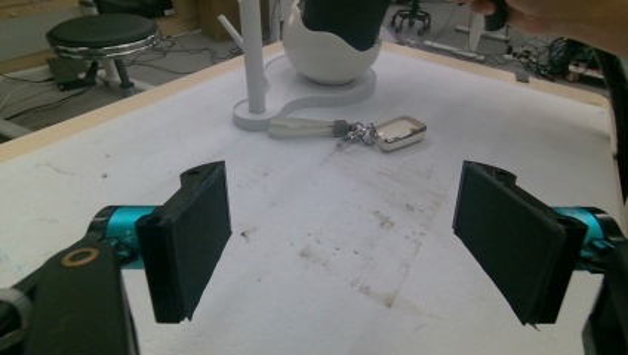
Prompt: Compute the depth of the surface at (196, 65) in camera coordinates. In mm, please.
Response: About 2152 millimeters.

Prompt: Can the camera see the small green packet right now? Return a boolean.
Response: False

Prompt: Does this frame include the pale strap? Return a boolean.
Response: True

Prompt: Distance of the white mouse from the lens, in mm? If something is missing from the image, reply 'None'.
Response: None

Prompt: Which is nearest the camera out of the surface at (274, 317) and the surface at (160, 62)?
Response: The surface at (274, 317).

